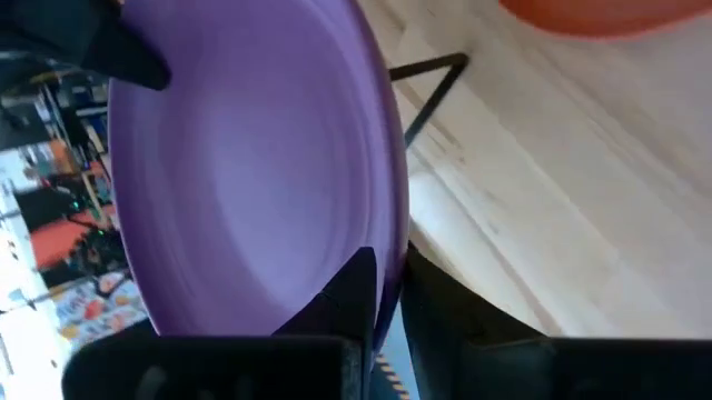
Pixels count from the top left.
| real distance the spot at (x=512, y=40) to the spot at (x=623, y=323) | 24.2 centimetres |
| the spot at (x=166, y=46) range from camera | 17.0 centimetres |
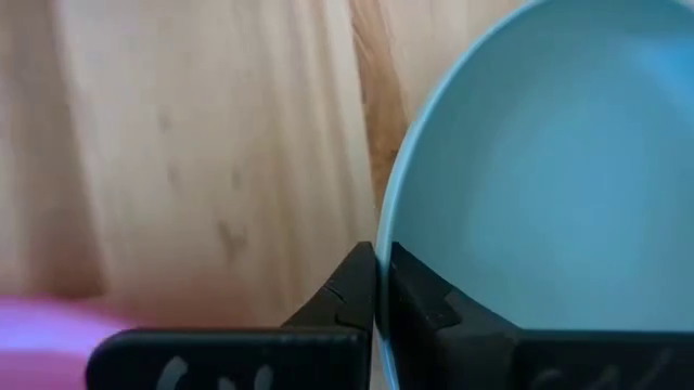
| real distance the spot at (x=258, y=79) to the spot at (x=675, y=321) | 20.5 centimetres |
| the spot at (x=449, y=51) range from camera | 13.4 centimetres |
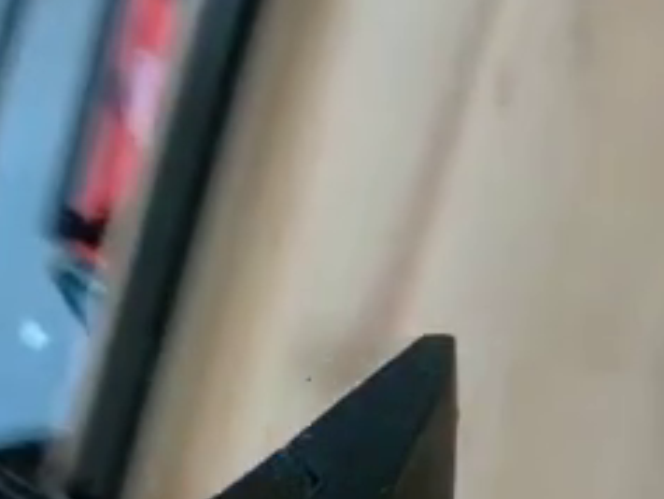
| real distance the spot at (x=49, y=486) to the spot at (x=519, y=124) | 23.4 centimetres |
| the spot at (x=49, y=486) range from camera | 38.4 centimetres |
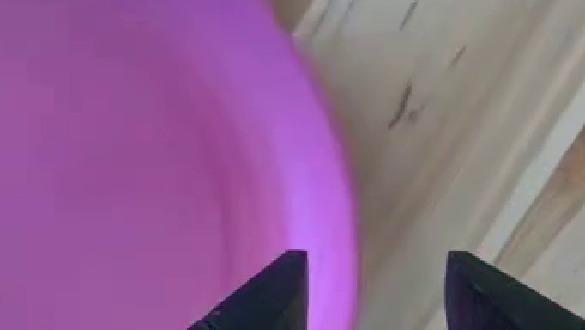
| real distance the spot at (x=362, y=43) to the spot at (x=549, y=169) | 7.0 centimetres |
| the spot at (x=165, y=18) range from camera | 13.9 centimetres |
